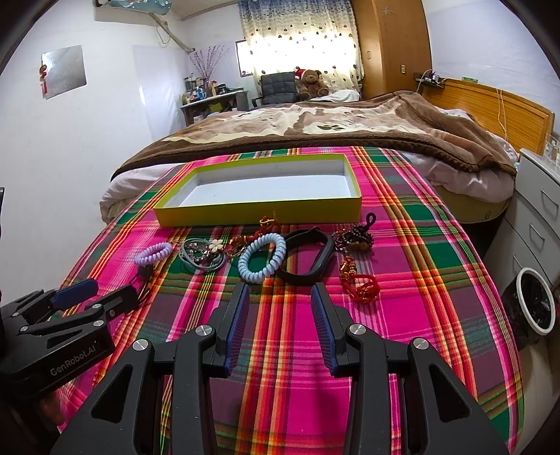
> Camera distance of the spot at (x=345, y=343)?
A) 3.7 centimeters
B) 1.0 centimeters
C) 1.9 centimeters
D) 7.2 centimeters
D)
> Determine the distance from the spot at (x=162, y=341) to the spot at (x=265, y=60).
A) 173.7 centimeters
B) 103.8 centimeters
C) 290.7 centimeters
C)
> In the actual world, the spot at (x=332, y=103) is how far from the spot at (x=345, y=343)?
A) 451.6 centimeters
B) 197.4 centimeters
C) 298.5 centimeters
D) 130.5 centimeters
B)
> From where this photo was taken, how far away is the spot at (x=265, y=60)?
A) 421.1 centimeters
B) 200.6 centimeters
B)
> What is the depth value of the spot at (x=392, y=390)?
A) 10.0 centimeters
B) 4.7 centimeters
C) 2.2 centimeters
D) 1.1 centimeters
A)
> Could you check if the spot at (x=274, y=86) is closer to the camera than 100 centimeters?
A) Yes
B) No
B)
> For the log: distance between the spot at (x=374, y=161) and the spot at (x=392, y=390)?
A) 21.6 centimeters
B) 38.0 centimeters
B)
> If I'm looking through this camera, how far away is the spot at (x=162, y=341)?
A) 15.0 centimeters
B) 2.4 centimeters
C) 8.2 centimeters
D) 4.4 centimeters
A)
